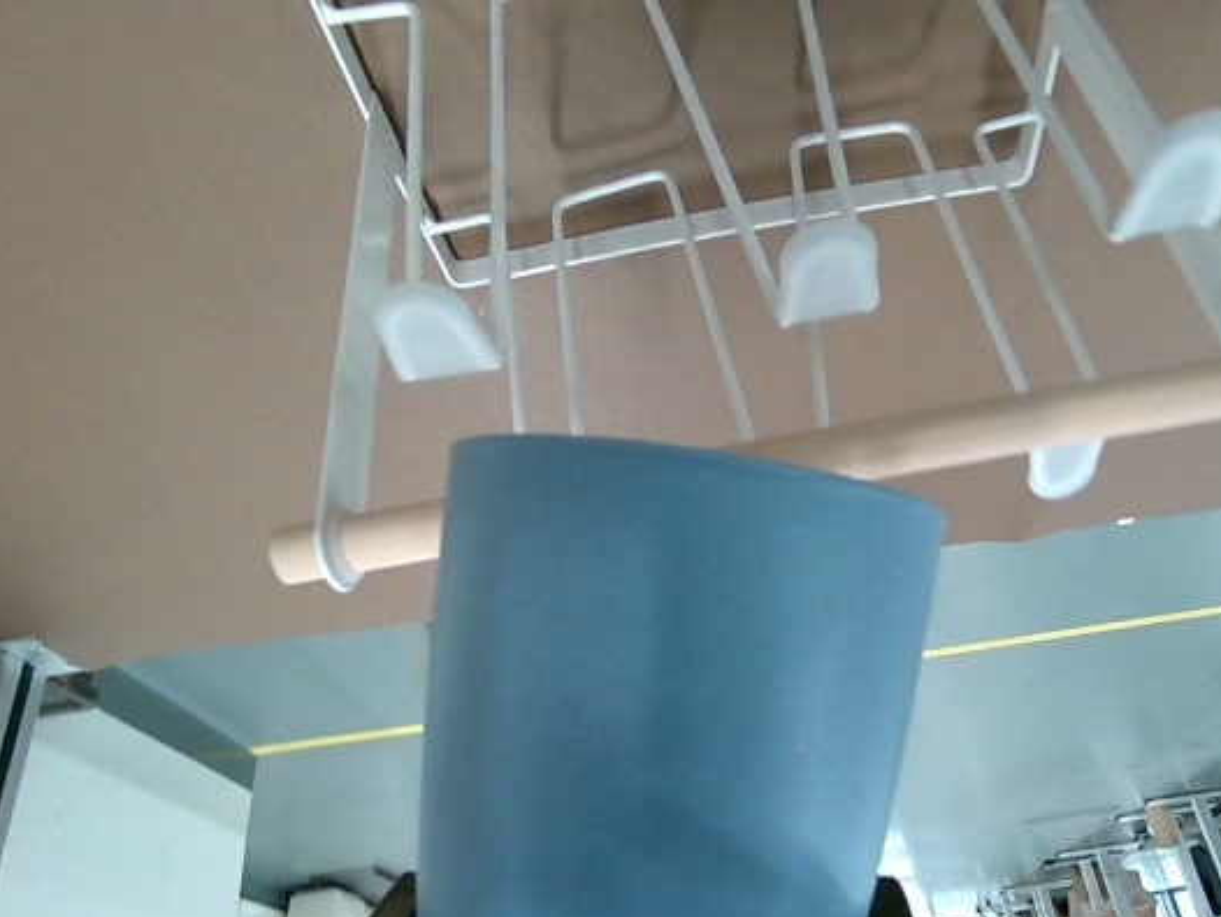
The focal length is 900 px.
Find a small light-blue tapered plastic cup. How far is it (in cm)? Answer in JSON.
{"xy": [665, 788], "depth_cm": 10.5}
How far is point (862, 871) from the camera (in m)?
0.121
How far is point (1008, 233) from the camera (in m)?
0.380
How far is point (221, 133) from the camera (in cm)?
29.6
